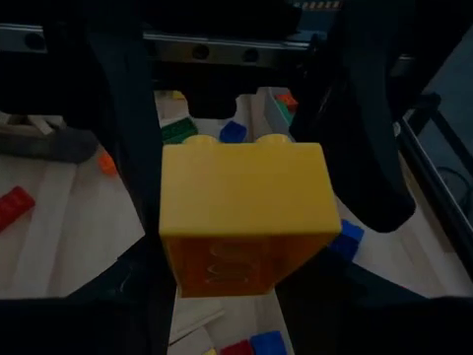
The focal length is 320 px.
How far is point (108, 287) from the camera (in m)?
0.06
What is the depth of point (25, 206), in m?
0.45
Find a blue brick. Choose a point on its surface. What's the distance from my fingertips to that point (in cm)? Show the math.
Where the fingertips would meet: at (226, 234), depth ≈ 10.9 cm
Blue brick: at (234, 131), depth ≈ 51.8 cm
Forward = object depth - fingertip depth = 51.8 - 10.9 = 40.9 cm
Right of the fingertips ≈ 5.2 cm
Down from the fingertips ≈ -9.6 cm
Distance = sqrt(forward^2 + right^2 + down^2) = sqrt(40.9^2 + 5.2^2 + (-9.6)^2) = 42.3 cm
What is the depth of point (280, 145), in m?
0.06
